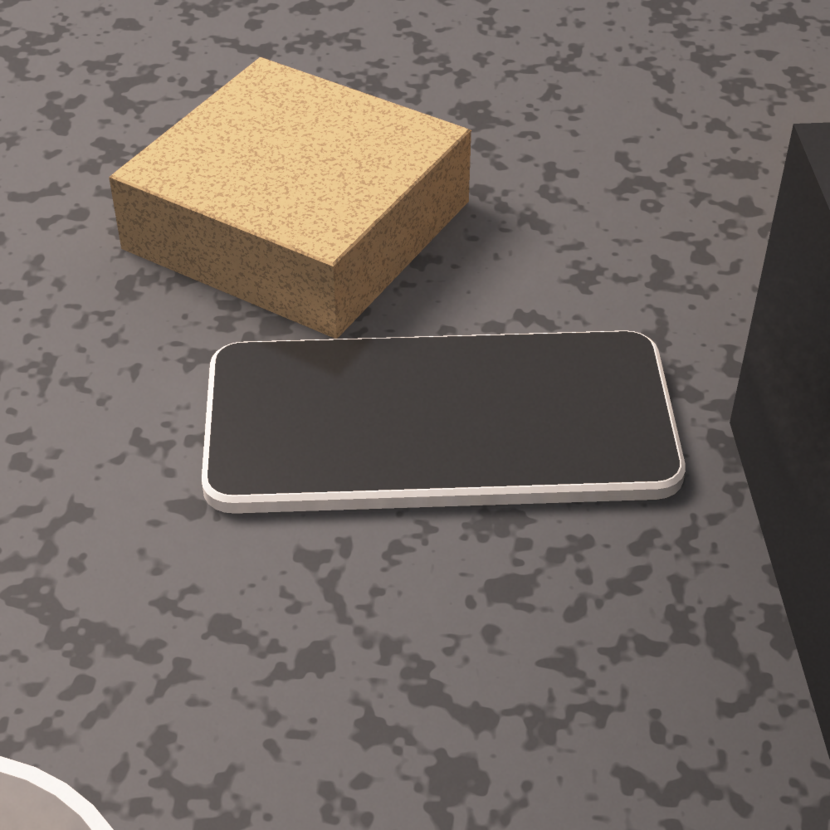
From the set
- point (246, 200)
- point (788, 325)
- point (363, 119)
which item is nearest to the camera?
point (788, 325)

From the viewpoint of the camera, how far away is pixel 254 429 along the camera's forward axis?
0.496 metres

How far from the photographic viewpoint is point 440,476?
1.578 feet

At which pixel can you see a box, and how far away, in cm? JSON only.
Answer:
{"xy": [294, 193], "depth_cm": 54.2}

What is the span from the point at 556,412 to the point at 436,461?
0.046 metres

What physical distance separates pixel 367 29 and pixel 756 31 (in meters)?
0.177

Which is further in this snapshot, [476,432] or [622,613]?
[476,432]

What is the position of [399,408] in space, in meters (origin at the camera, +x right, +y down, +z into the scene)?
(-0.005, -0.002, 0.503)

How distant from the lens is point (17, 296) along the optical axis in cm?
55.5

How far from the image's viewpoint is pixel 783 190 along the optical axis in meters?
0.437

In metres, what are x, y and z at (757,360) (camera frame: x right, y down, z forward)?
(0.107, -0.017, 0.473)

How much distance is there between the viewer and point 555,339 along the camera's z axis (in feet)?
1.730

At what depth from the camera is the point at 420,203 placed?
55.7 centimetres

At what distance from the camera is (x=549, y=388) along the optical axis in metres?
0.510

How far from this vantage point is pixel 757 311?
0.470 meters

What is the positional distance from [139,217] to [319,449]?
12.8cm

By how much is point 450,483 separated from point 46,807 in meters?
0.214

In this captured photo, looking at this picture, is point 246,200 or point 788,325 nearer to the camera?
point 788,325
